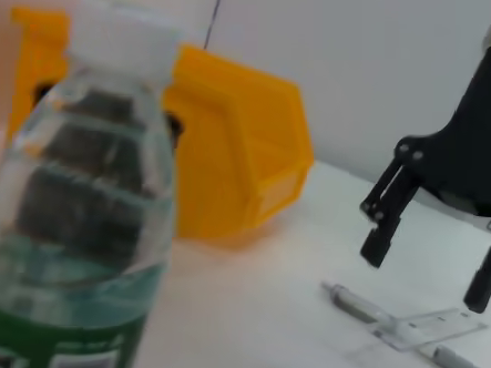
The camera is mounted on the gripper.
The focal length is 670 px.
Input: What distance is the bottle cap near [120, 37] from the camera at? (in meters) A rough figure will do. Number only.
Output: 0.19
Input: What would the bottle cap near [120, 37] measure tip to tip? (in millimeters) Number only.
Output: 31
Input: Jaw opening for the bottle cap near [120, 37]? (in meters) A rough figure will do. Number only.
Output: 0.02
